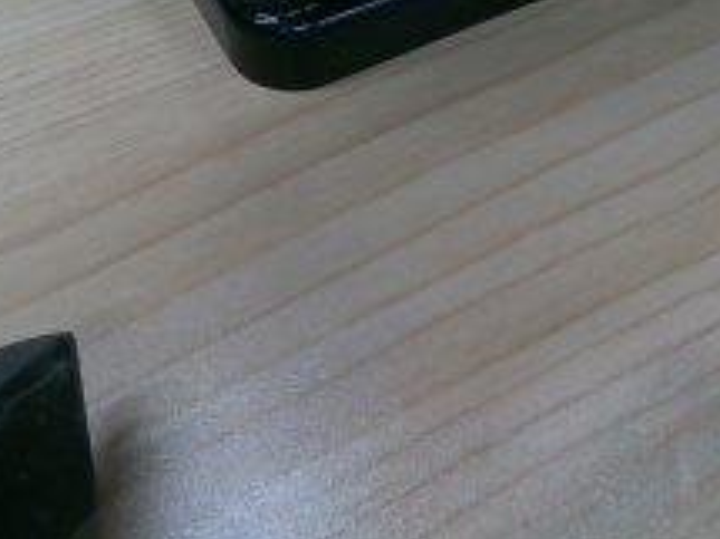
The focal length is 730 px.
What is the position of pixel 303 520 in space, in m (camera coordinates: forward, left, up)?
(0.093, 0.007, -0.033)

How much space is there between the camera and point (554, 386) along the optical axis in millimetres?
102

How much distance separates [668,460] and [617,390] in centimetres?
1.1

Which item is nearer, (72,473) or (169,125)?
(72,473)

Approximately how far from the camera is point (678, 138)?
12.3 cm

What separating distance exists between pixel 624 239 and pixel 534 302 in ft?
0.062

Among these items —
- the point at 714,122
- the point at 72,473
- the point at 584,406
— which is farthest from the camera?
the point at 714,122

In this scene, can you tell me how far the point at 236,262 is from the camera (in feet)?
0.369

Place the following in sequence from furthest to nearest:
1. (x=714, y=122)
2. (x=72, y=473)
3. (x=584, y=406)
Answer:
1. (x=714, y=122)
2. (x=584, y=406)
3. (x=72, y=473)

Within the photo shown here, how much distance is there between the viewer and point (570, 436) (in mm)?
98

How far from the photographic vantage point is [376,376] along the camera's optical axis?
0.103 meters

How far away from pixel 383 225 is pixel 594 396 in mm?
41

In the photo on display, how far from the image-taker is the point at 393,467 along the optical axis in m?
0.096

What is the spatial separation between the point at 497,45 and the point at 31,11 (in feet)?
0.286

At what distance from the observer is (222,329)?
10.7 centimetres

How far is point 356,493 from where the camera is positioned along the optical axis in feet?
0.311

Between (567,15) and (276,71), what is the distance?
0.055 m

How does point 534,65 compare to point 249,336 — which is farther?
point 534,65

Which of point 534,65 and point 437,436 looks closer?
point 437,436

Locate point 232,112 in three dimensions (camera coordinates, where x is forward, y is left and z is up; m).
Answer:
(0.127, 0.022, 0.027)

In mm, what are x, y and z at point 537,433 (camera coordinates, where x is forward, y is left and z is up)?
(98, -24, -23)

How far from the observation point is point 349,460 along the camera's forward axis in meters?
0.097
